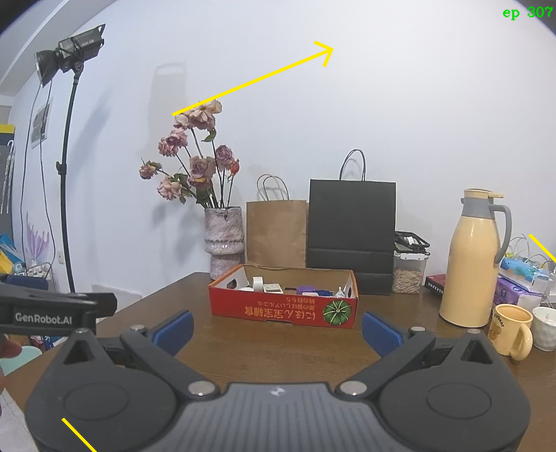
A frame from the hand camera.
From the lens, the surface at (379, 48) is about 66.6 centimetres away.
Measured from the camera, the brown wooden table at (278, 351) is 44.2 centimetres away.
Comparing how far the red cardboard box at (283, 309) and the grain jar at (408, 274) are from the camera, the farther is the grain jar.
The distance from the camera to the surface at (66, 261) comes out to 74.6 centimetres.
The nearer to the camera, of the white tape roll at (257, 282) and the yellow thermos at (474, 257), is the yellow thermos.
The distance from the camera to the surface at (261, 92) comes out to 80.4 centimetres.
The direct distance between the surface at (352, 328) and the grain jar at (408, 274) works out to 30.5 centimetres.
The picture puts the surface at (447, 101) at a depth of 65.1 centimetres.
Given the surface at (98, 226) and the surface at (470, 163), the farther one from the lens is the surface at (98, 226).
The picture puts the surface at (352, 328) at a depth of 52.4 centimetres.
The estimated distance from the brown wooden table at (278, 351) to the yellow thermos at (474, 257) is 45.7 centimetres.
